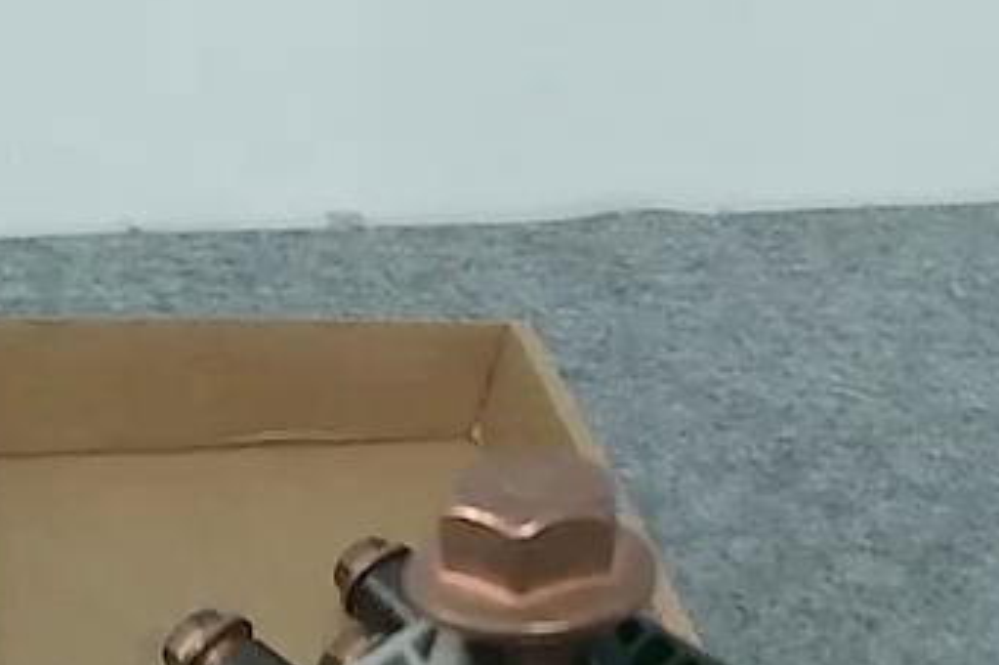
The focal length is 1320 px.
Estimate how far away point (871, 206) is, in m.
0.577
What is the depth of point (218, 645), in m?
0.269
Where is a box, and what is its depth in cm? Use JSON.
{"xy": [80, 481], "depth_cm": 31.9}
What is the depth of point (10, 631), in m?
0.279
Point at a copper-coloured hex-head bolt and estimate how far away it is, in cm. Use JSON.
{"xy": [528, 558], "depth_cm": 10.4}
